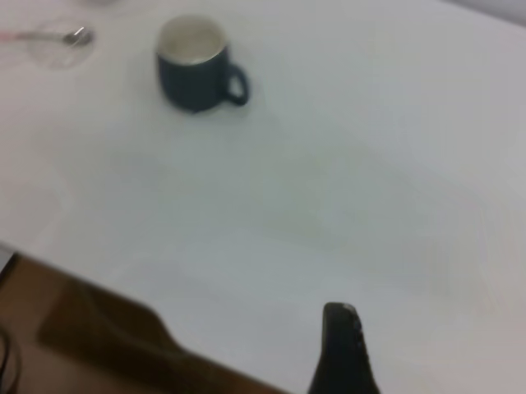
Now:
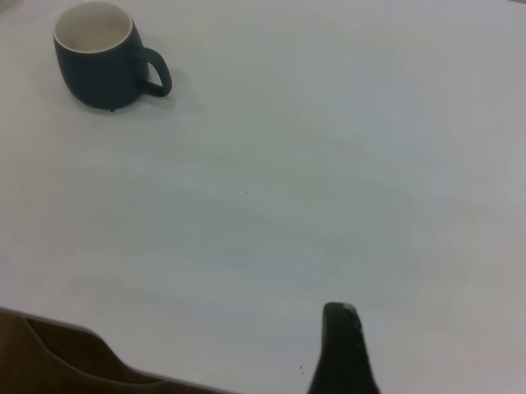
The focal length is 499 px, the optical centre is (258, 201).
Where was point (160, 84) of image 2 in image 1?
[239, 95]
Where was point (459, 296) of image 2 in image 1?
[484, 330]
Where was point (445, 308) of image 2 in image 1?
[469, 339]
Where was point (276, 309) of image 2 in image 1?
[315, 314]
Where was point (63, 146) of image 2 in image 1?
[149, 140]
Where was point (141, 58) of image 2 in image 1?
[228, 74]
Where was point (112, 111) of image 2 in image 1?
[194, 112]
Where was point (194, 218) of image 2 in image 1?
[254, 221]
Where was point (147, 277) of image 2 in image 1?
[207, 267]
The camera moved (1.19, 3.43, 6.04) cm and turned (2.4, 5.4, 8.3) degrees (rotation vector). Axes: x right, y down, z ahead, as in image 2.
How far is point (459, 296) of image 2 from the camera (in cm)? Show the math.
Match in image 1: (484, 330)
Lens distortion: small
Corrected for the turn = (484, 330) rotated by (-2.4, -5.4, -8.3) degrees = (449, 317)
Disparity in y = 317 − 296 = 21 px
Pixels from centre = 317 − 201 = 116 px
Depth = (focal length × move down − pixels from centre × move ahead) / disparity = (499 × 3.43 − 116 × 6.04) / 21 = (1711.57 − 700.64) / 21 = 1010.93 / 21 = 48.1 cm
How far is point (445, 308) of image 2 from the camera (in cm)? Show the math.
Match in image 1: (469, 339)
Lens distortion: small
Corrected for the turn = (469, 339) rotated by (-2.4, -5.4, -8.3) degrees = (436, 328)
Disparity in y = 328 − 308 = 20 px
Pixels from centre = 328 − 201 = 127 px
Depth = (focal length × move down − pixels from centre × move ahead) / disparity = (499 × 3.43 − 127 × 6.04) / 20 = (1711.57 − 767.08) / 20 = 944.49 / 20 = 47.2 cm
